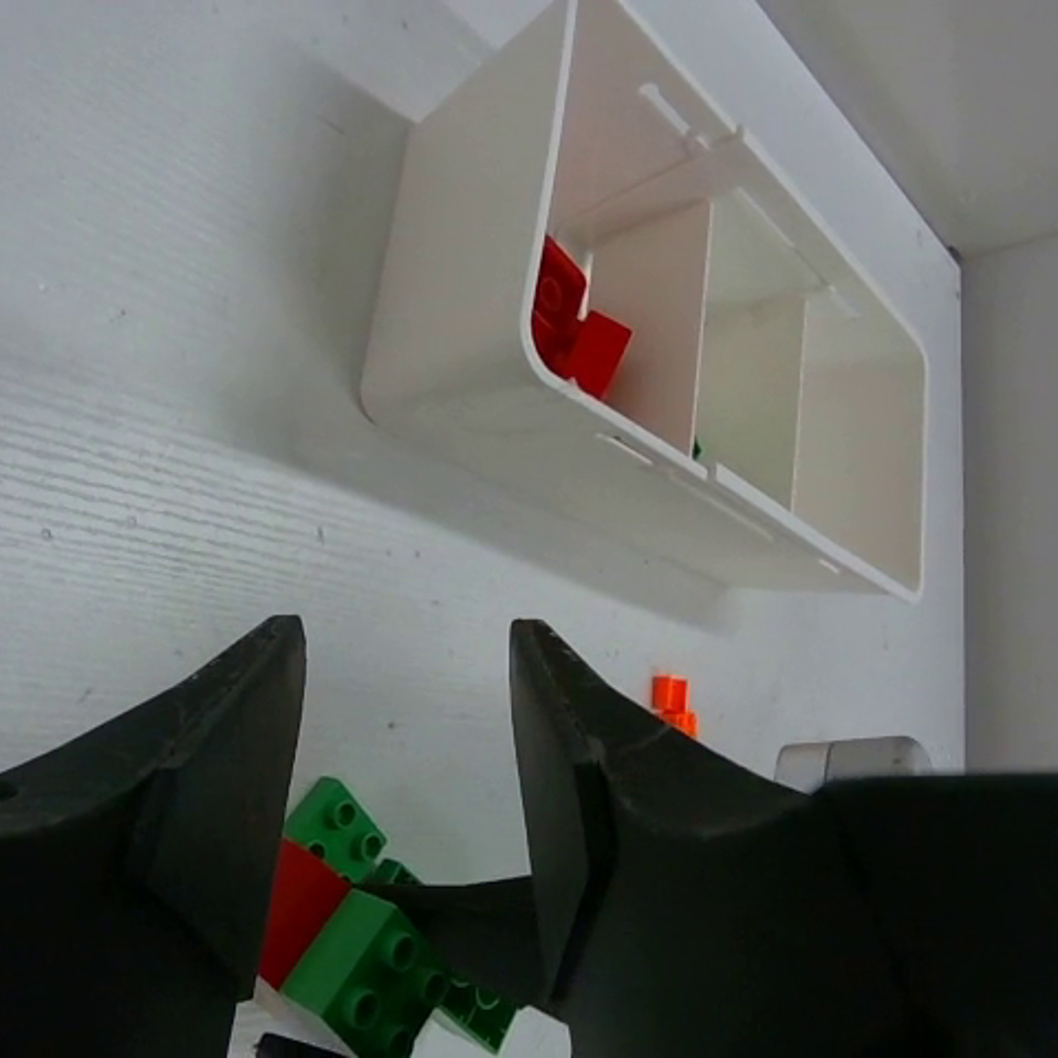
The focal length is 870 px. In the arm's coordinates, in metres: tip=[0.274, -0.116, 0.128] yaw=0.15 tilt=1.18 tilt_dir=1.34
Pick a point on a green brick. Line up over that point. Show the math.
Green brick: pixel (371, 979)
Going straight down, the gripper lands at: (127, 647)
Error right in the image ~ 0.040 m
Error up in the image ~ -0.083 m
Image right, in the arm's axes = (cos(yaw), sin(yaw)) = (cos(0.15), sin(0.15)) = (0.989, 0.149)
Image up, in the arm's axes = (-sin(yaw), cos(yaw)) = (-0.149, 0.989)
Move = error right * image right + error up * image up = 0.040 * (0.989, 0.149) + (-0.083) * (-0.149, 0.989) = (0.052, -0.076) m
Goal = tip + move = (0.274, -0.116) + (0.052, -0.076) = (0.326, -0.192) m
Length of the move = sqrt(0.052**2 + (-0.076)**2) = 0.092 m
Lined up before the move (within 0.02 m)? 0.092 >= 0.02, so no
